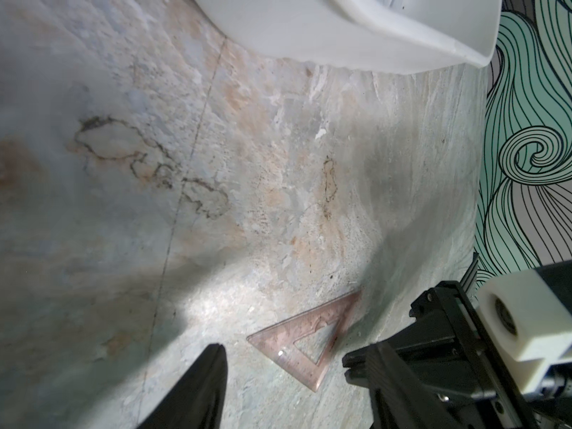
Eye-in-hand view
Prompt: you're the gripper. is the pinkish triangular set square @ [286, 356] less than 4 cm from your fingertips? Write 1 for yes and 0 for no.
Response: 0

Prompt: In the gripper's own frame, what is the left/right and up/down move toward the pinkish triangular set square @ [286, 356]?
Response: left by 0.7 cm, down by 5.6 cm

